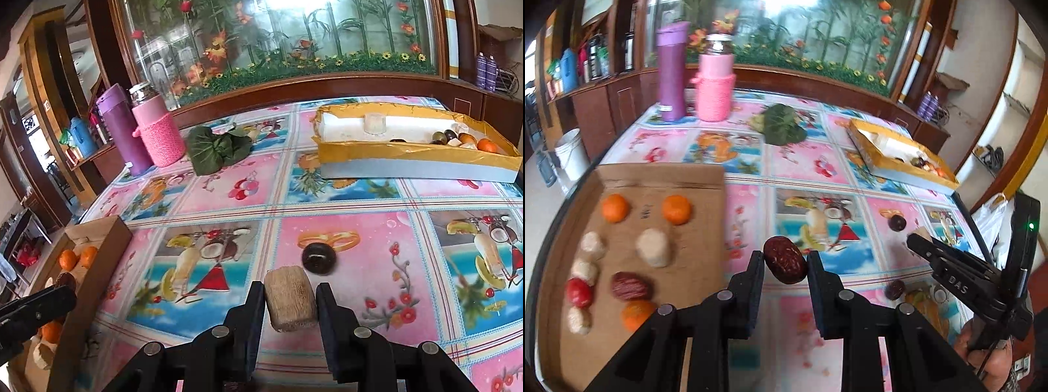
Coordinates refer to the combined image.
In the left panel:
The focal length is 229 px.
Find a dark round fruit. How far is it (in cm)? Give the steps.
Pixel: (318, 258)
Edges: (301, 258), (337, 258)
Size in pixels = 337 - 301 = 36 px
Real size ≈ 2.7 cm
Distance = focal length · real size / size in pixels = 229 · 2.7 / 36 = 17.2 cm
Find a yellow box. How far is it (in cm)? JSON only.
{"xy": [417, 155], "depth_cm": 20.6}
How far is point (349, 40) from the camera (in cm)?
87.0
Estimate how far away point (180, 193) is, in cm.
31.6
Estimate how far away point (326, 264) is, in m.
0.163
